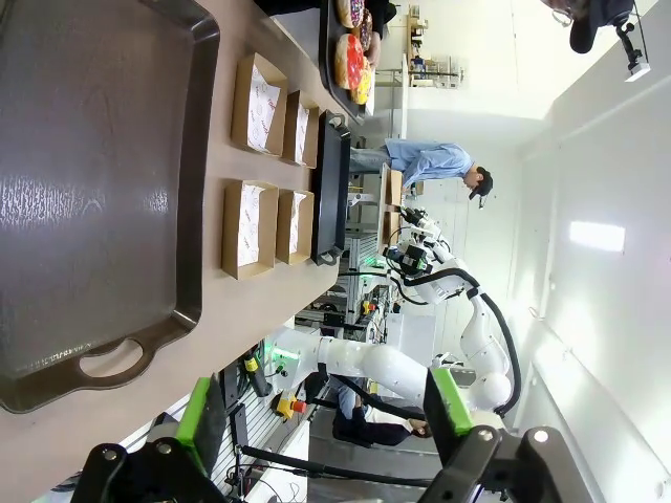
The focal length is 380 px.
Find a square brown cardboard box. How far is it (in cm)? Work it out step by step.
Location: (268, 196)
Edges: (247, 277), (252, 180)
Apparent size = √((252 − 247)² + (277 − 180)²) = 97 px
Real size ≈ 15.7 cm
Distance = focal length × real size ÷ apparent size = 380 × 15.7 ÷ 97 = 61.5 cm
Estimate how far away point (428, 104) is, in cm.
452.2
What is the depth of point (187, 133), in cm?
41.0
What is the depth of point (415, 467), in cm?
349.8
